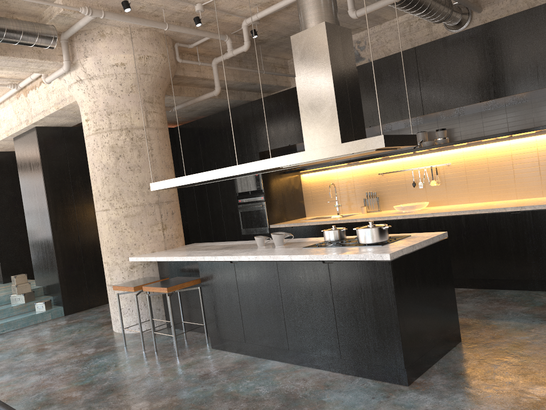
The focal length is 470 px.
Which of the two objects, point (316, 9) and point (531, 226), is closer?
point (316, 9)

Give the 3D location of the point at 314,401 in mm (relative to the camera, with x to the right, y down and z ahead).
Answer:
(289, 1372, 3311)

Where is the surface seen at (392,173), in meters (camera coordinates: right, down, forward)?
(1.86, -0.49, 7.35)

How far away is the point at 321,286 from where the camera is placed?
3.74 metres

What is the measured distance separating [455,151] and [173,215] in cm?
399

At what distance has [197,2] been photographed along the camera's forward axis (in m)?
5.52

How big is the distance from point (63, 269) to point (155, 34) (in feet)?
13.2

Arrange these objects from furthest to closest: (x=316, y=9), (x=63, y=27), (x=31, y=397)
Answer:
(x=63, y=27) > (x=31, y=397) > (x=316, y=9)

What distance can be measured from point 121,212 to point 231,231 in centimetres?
296

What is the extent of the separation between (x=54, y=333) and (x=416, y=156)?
18.7ft

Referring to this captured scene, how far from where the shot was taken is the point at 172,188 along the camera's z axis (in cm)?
580

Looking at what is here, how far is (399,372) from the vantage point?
3.37m

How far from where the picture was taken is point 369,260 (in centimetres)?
341

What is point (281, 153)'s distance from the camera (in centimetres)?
826

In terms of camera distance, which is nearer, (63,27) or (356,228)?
(356,228)

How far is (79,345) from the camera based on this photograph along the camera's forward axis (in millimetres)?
5629

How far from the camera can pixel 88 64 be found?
5.57 metres

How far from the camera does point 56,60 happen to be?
545 centimetres

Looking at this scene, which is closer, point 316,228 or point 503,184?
point 503,184

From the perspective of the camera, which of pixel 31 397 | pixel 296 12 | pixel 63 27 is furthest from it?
pixel 296 12

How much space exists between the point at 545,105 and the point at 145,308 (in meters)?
5.54

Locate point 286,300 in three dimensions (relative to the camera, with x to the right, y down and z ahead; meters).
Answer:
(0.12, 0.81, 4.01)

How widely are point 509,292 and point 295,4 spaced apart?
169 inches
